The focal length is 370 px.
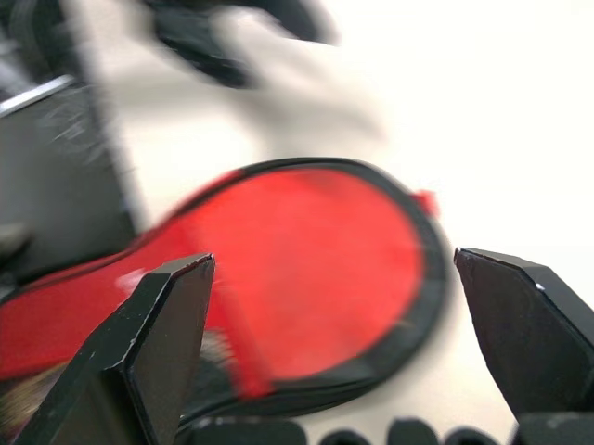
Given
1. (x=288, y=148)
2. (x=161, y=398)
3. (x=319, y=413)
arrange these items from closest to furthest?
(x=161, y=398), (x=319, y=413), (x=288, y=148)

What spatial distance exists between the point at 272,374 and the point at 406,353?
0.248 ft

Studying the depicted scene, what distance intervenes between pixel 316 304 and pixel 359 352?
0.117 feet

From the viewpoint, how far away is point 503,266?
0.266ft

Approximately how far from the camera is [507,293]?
0.260 feet

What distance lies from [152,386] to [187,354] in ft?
0.06

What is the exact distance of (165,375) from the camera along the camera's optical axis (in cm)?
6.9

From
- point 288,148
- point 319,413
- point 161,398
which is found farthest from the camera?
point 288,148

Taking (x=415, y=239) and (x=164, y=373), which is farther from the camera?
(x=415, y=239)

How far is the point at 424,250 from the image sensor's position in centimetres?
24.1

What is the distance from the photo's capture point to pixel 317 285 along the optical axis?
0.22 meters

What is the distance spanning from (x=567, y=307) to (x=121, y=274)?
0.718ft

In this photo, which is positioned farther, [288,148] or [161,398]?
[288,148]

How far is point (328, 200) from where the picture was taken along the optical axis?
10.44 inches

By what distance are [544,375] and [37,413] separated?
0.280 feet

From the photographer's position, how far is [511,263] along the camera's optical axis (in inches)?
3.10

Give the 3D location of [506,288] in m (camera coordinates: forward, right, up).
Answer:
(0.080, 0.047, -0.015)

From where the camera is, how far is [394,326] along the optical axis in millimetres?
210

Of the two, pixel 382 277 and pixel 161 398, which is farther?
pixel 382 277

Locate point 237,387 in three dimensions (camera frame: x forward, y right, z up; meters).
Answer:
(0.186, -0.028, -0.084)

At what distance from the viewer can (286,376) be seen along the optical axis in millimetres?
190

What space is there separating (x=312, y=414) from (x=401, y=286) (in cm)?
9.0

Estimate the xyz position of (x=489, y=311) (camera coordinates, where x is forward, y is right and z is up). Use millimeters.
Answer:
(87, 47, -21)
